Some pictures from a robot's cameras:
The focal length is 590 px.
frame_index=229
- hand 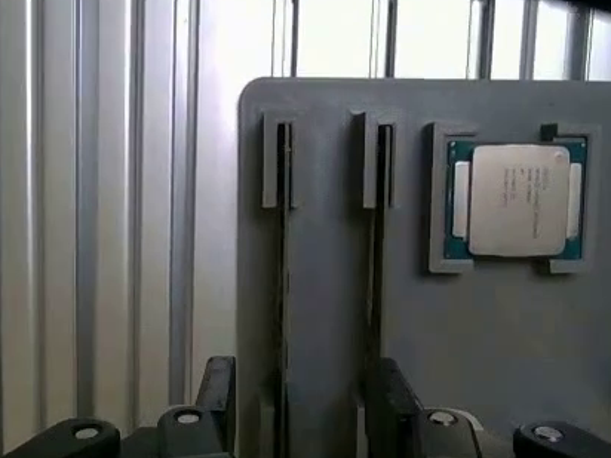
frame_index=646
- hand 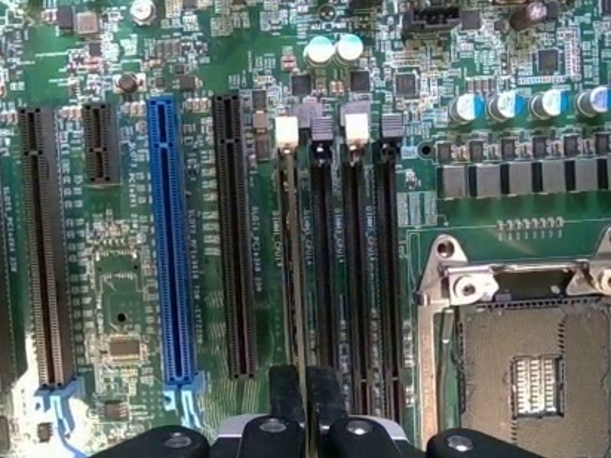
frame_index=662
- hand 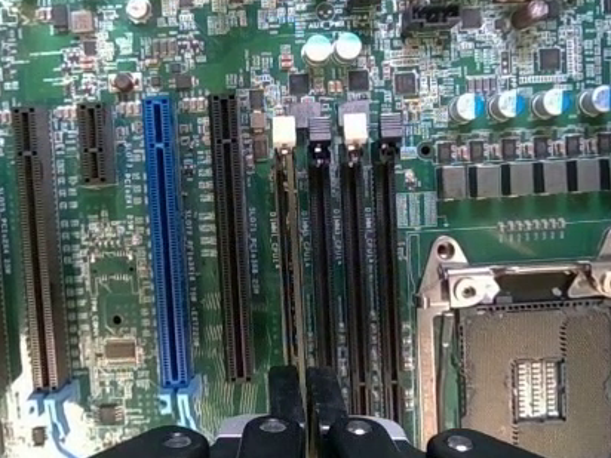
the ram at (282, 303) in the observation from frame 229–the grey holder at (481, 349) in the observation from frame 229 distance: 8.5 cm
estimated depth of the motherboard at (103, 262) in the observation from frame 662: 18.8 cm
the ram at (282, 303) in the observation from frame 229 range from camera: 23.3 cm
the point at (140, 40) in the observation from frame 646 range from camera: 18.6 cm
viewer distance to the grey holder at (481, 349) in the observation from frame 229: 24.7 cm
